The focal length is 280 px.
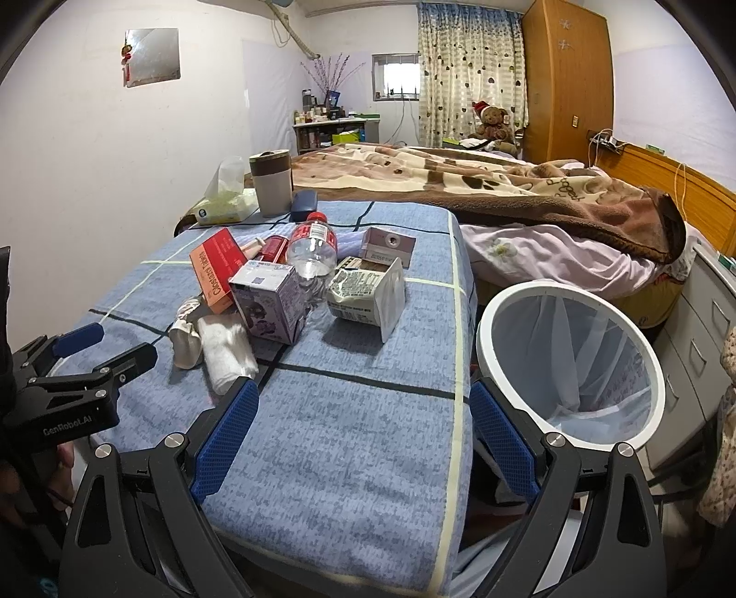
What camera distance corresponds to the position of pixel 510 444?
0.234 ft

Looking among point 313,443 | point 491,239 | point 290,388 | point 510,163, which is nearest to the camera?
point 313,443

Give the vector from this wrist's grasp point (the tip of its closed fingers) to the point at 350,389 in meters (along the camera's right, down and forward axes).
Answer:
(-0.009, 0.030, 0.090)

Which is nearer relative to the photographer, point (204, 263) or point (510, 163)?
point (204, 263)

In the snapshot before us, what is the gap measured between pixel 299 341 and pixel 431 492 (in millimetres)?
179

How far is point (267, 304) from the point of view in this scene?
23.1 centimetres

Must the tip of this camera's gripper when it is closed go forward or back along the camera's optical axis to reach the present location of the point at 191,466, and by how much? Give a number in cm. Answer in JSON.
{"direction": "back", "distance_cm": 7.0}

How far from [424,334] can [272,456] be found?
0.575ft

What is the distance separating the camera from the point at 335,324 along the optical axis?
0.936ft

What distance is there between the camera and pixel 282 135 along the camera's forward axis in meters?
2.108

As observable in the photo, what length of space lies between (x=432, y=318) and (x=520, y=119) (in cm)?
268.9

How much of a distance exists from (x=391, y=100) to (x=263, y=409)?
2944 millimetres

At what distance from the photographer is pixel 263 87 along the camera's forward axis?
1.667 meters

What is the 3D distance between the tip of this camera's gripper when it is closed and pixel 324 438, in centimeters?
8.6

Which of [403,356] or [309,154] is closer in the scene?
[403,356]

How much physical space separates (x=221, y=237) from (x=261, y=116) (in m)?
2.129

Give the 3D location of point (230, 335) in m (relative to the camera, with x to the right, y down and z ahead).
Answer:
(-0.123, 0.028, 0.248)

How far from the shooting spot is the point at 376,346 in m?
0.259

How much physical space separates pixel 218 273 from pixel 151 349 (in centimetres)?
13.6

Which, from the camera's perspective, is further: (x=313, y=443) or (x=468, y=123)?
(x=468, y=123)

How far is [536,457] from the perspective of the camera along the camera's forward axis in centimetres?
5.9

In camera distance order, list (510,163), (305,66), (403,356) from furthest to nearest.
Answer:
(305,66), (510,163), (403,356)

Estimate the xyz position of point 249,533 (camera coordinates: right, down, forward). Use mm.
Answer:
(-70, 143, 125)

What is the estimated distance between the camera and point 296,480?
15.9 centimetres

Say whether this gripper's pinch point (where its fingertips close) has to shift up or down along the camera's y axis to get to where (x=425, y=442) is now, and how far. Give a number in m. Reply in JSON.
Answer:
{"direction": "down", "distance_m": 0.059}

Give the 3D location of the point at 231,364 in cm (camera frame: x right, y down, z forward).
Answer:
(-10.9, 4.9, 21.9)

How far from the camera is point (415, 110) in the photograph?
2.233m
